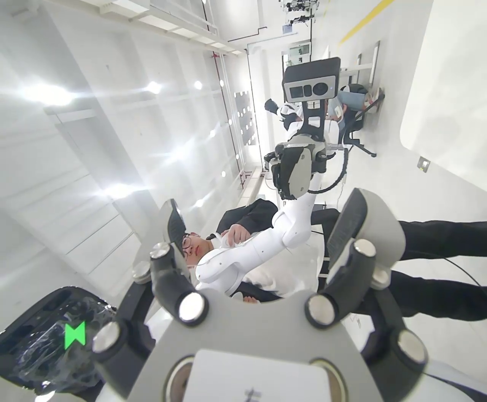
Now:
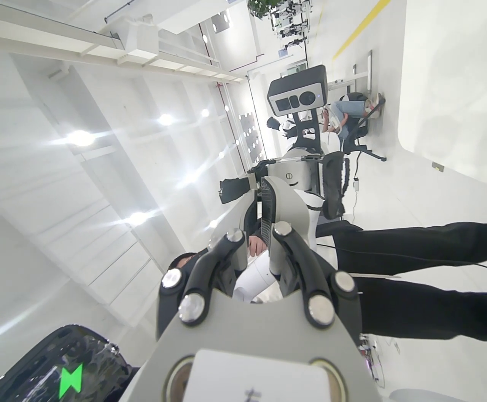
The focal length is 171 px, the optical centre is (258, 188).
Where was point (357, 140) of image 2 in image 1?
[351, 133]
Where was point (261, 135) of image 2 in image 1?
[255, 117]
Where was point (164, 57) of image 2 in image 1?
[155, 14]
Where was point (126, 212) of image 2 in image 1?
[108, 184]
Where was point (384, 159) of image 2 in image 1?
[374, 155]
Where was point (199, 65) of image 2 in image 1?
[195, 29]
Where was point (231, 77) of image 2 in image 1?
[229, 48]
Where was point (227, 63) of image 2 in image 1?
[226, 31]
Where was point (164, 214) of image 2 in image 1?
[149, 190]
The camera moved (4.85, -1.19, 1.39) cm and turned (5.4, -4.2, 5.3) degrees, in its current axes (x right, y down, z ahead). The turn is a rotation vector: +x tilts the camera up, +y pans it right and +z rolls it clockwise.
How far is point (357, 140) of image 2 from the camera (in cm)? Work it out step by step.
In image 1: (351, 133)
Lens distortion: small
With the camera's turn undone = (351, 133) rotated by (-5.4, 4.2, -5.3) degrees = (360, 139)
Shift in x = 360 − 357 = 3 px, too small to triangulate
Estimated depth ≈ 263.9 cm
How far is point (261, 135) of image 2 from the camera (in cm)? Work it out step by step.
In image 1: (255, 117)
Lens distortion: small
With the camera's turn undone = (255, 117) rotated by (-5.4, 4.2, -5.3) degrees = (262, 135)
Shift in x = 262 − 261 = 1 px, too small to triangulate
Estimated depth ≈ 736.5 cm
